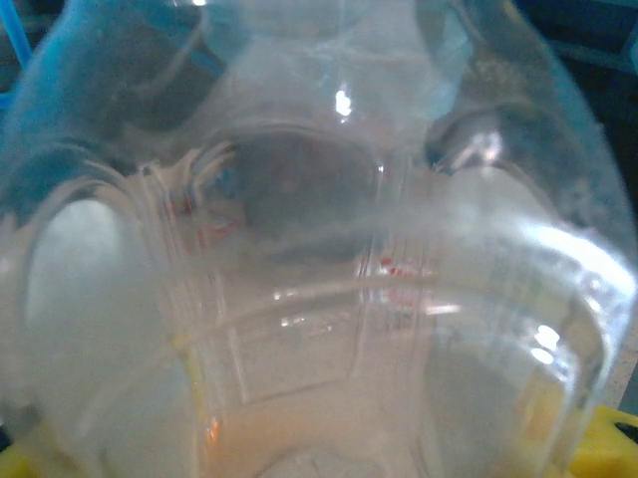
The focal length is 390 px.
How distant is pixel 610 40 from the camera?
20.08 inches

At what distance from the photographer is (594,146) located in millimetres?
566

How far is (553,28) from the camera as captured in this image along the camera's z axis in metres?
0.55

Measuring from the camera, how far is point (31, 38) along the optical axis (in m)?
0.47

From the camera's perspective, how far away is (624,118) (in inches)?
21.00

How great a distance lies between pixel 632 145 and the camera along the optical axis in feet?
1.77

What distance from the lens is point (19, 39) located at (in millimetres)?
463

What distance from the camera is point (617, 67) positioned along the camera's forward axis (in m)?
0.52

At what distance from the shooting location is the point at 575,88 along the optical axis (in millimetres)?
558
